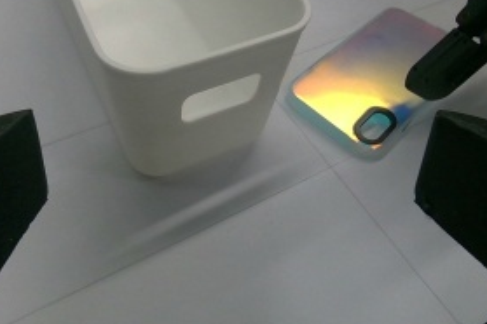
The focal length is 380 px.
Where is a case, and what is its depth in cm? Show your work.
Position in the image: (346, 77)
Edges: (338, 46), (419, 113)
Apparent size = √((419 - 338)² + (113 - 46)²) = 105 px
True size ≈ 7.6 cm
Distance from the camera = focal length × true size / apparent size = 380 × 7.6 / 105 = 27.5 cm
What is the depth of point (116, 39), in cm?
28.7
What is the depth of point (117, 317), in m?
0.18
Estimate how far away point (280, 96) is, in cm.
26.6
